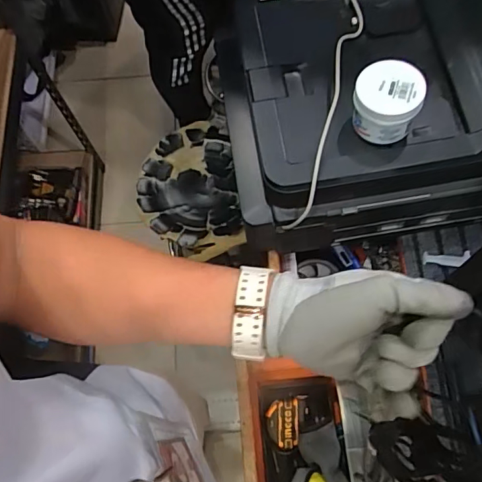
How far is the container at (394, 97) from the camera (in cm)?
55.9
